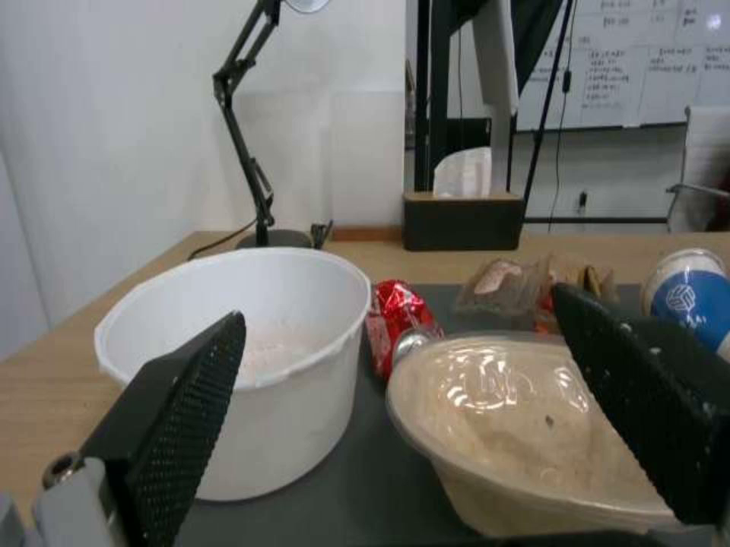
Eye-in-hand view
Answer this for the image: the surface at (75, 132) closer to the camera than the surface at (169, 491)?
no
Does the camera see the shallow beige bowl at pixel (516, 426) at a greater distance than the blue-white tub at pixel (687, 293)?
no
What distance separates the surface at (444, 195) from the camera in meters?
0.730 metres
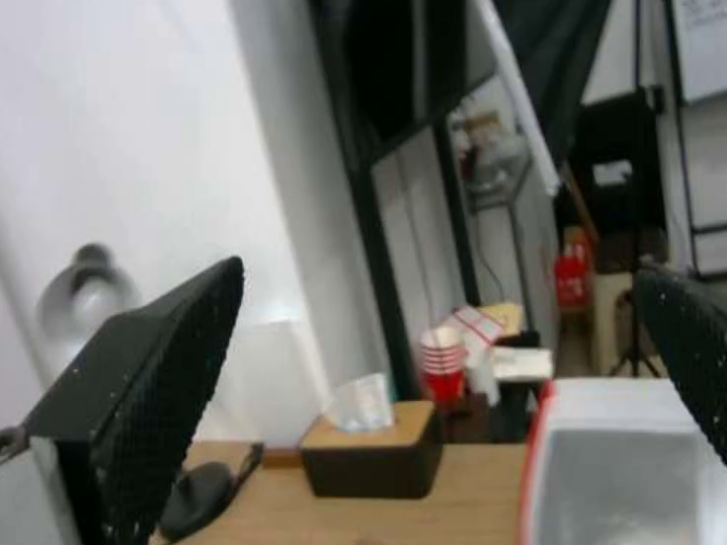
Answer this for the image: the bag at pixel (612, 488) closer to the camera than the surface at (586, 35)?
yes
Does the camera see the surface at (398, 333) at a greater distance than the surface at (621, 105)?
no
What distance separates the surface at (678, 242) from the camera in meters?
2.288 metres
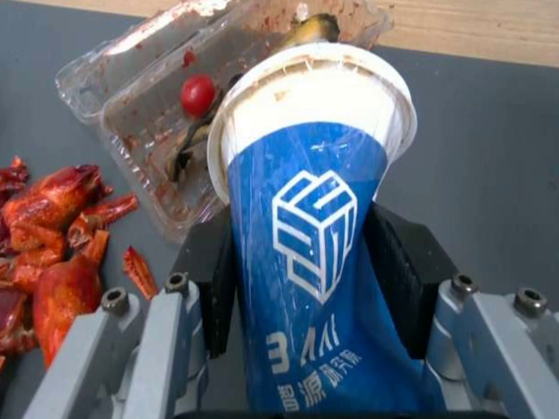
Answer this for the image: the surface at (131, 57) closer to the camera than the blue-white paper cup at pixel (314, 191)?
no
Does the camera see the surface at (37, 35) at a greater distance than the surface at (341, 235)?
yes
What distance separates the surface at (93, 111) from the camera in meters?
0.206 metres
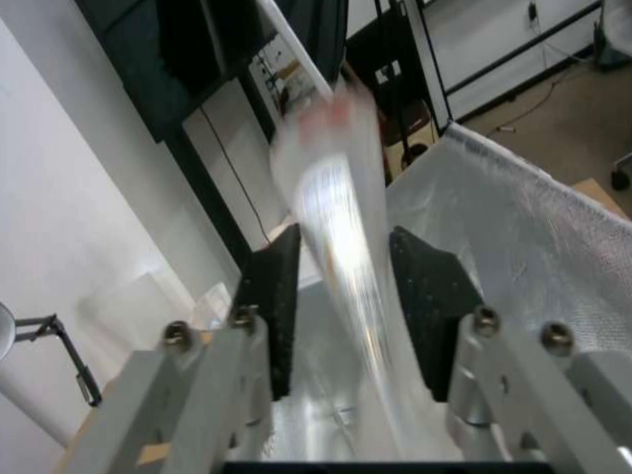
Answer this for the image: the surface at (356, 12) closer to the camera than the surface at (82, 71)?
no
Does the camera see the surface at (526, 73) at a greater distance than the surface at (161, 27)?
yes
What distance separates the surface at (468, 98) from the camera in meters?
2.442 metres
